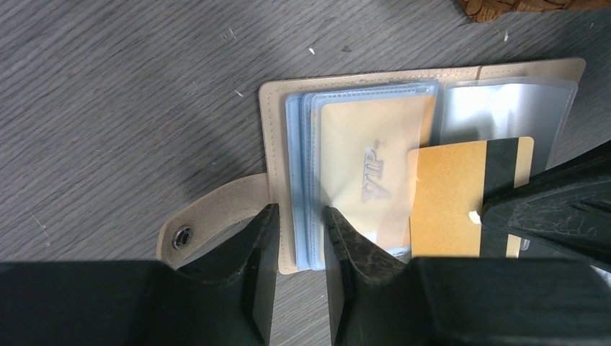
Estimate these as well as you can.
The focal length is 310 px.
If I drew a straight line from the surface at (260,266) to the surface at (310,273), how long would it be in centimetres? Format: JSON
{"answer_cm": 9.9}

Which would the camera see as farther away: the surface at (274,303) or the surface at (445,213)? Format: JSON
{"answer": "surface at (274,303)"}

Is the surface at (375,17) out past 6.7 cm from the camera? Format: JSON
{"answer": true}

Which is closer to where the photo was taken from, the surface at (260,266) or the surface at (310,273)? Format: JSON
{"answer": "surface at (260,266)"}

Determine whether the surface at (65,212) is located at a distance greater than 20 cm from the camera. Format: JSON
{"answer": false}

